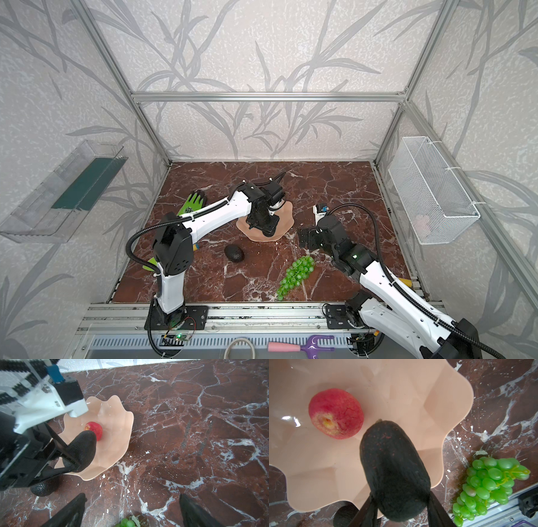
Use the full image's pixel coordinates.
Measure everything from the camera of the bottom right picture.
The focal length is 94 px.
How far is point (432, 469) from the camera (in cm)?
12.8
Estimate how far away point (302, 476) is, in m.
0.130
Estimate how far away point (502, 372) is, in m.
0.152
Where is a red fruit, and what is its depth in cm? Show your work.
Location: (336, 413)
Opposite edges: (324, 433), (348, 393)
Span in the image = √((348 - 324)² + (433 - 393)²) = 47 px
Real span ≈ 5.3 cm
Depth = focal length × real span / span in the image = 94 × 5.3 / 47 = 10.6 cm
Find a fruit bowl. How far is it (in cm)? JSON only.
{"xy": [421, 407], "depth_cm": 13.4}
